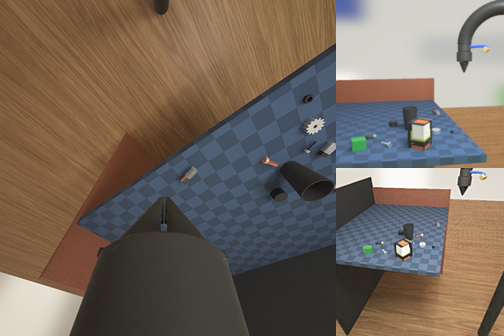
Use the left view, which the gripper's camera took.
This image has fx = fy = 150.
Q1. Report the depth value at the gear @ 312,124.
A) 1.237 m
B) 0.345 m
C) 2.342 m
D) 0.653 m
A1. B)

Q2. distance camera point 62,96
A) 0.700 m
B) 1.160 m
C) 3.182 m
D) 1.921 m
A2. B)

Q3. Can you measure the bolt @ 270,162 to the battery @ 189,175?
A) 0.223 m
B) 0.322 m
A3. A)

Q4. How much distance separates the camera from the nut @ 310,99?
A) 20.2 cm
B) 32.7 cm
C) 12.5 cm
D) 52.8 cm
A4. B)

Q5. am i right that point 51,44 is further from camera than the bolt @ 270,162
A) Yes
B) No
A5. A)

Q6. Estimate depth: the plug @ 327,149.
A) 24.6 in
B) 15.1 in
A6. B)

